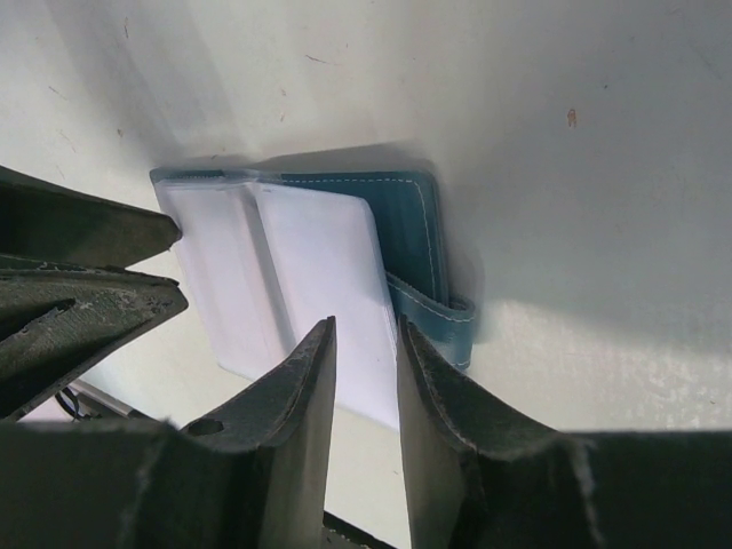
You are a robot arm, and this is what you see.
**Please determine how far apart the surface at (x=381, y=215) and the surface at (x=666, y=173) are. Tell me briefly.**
Close to 7.8 centimeters.

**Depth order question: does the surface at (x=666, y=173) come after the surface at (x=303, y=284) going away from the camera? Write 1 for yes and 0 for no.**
0

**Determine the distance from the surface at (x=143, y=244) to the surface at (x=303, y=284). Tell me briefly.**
approx 8.5 centimeters

